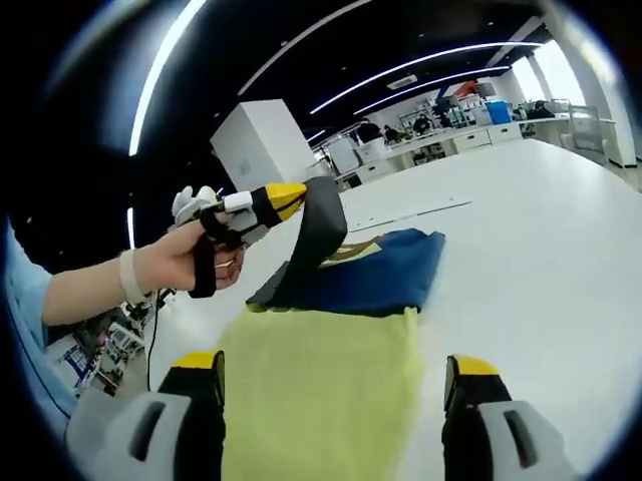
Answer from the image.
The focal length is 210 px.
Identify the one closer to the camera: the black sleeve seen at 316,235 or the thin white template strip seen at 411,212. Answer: the black sleeve
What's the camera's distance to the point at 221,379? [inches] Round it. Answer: about 3 inches
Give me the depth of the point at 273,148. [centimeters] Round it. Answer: about 253 centimeters
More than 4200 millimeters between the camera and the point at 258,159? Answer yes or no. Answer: no
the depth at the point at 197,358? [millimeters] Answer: about 81 millimeters
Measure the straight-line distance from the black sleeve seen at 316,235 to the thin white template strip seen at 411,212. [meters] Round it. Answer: about 0.26 meters
